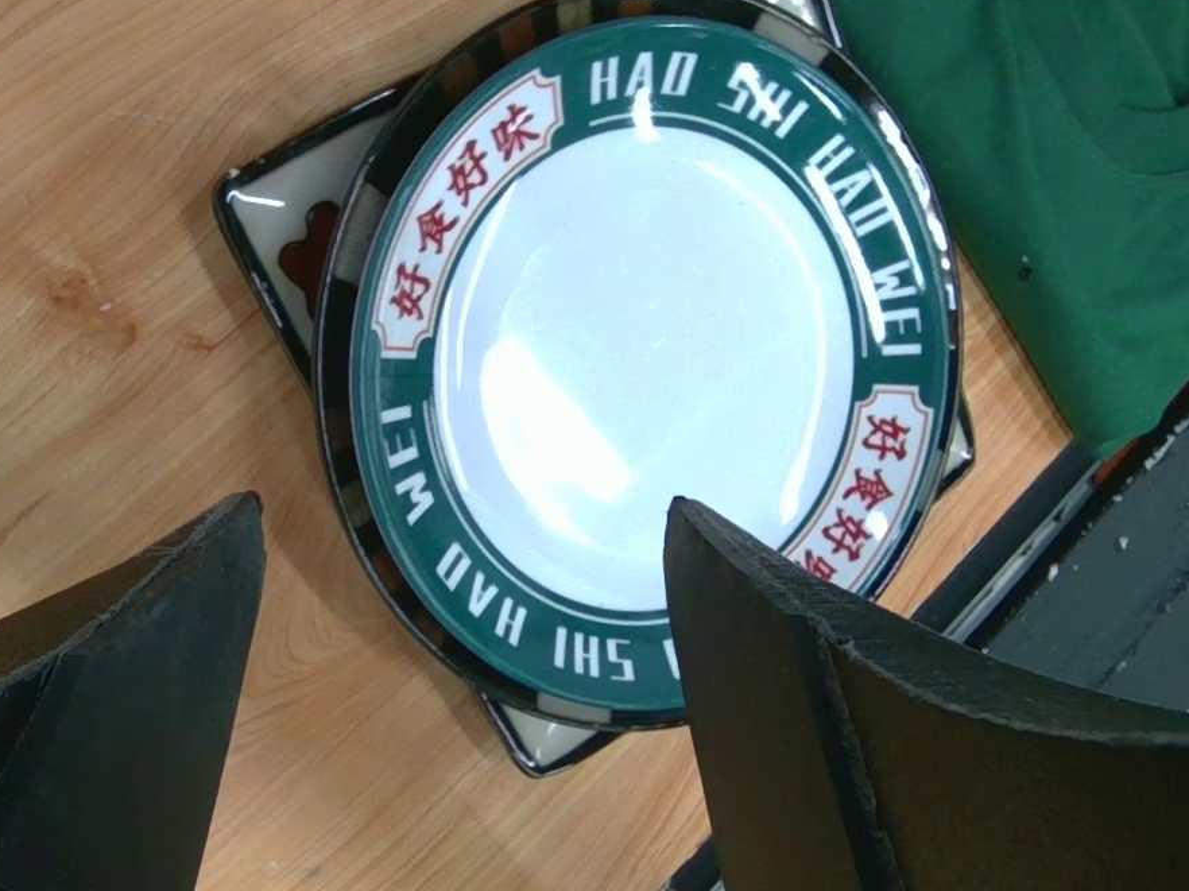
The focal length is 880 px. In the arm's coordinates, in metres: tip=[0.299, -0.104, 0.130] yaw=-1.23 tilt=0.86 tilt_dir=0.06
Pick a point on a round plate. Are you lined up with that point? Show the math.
Round plate: pixel (638, 336)
Spot straight below the gripper: (369, 470)
Offset right in the picture ≈ 0.087 m
Offset up in the picture ≈ 0.037 m
Picture right, in the arm's axes = (cos(yaw), sin(yaw)) = (cos(-1.23), sin(-1.23)) = (0.334, -0.942)
Picture up, in the arm's axes = (-sin(yaw), cos(yaw)) = (0.942, 0.334)
Move = offset right × picture right + offset up × picture up = 0.087 × (0.334, -0.942) + 0.037 × (0.942, 0.334) = (0.064, -0.070) m
Goal = tip + move = (0.299, -0.104) + (0.064, -0.070) = (0.363, -0.174) m
Distance to move = √(0.064² + (-0.070)²) = 0.095 m
Lined up (within 0.02 m)? 0.095 ≥ 0.02, so no
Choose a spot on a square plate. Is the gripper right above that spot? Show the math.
Square plate: pixel (277, 220)
Spot straight below the gripper: (369, 470)
Offset right in the picture ≈ -0.020 m
Offset up in the picture ≈ 0.066 m
Picture right, in the arm's axes = (cos(yaw), sin(yaw)) = (cos(-1.23), sin(-1.23)) = (0.334, -0.942)
Picture up, in the arm's axes = (-sin(yaw), cos(yaw)) = (0.942, 0.334)
Move = offset right × picture right + offset up × picture up = -0.020 × (0.334, -0.942) + 0.066 × (0.942, 0.334) = (0.055, 0.041) m
Goal = tip + move = (0.299, -0.104) + (0.055, 0.041) = (0.354, -0.063) m
Distance to move = √(0.055² + 0.041²) = 0.069 m
Lined up (within 0.02 m)? 0.069 ≥ 0.02, so no
